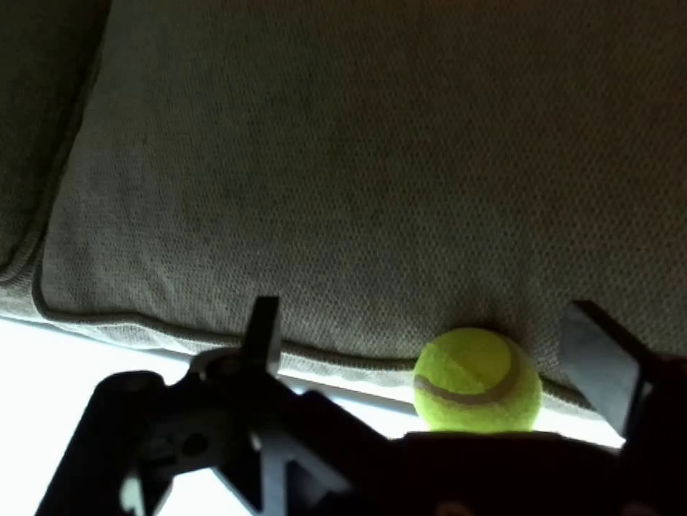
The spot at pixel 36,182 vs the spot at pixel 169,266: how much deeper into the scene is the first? 6.8 cm
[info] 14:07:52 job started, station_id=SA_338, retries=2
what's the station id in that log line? the station id is SA_338.
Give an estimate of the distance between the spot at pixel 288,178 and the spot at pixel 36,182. 23.0 cm
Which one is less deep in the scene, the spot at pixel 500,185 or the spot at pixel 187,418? the spot at pixel 187,418
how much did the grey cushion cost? can't tell from the photo
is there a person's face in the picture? no, there isn't
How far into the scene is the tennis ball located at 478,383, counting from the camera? 24.3 cm
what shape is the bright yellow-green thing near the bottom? it's round, like a sphere.
